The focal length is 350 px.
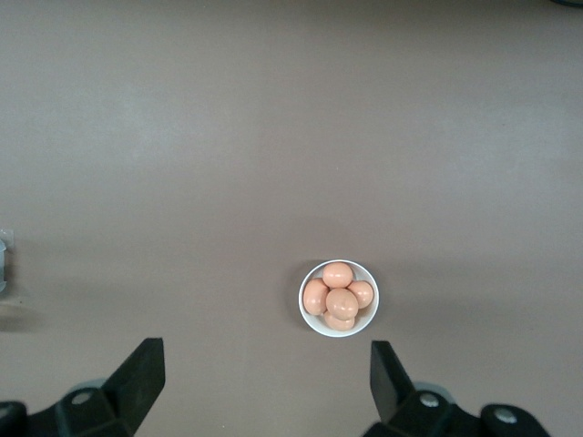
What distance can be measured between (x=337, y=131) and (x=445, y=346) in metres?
0.394

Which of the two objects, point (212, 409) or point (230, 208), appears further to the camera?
point (212, 409)

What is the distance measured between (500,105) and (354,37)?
24.7 centimetres

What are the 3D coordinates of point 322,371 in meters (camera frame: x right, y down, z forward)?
(0.047, 0.253, 0.584)

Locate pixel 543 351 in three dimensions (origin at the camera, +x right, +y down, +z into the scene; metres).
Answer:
(0.417, 0.221, 0.584)

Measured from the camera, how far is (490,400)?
1.939 feet

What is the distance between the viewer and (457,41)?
1.725 feet

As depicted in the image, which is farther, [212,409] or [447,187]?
[212,409]

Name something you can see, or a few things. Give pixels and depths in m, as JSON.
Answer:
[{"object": "round white bowl", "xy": [363, 324], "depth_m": 0.527}]

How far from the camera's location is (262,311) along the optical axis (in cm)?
57.1

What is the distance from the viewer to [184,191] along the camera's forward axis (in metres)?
0.547

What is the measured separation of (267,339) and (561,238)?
503mm

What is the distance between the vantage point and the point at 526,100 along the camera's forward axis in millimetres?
537

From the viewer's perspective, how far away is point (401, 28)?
20.58 inches

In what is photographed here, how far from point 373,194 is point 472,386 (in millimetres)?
368

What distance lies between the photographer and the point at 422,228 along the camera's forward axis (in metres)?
0.558

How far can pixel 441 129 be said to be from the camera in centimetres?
54.1
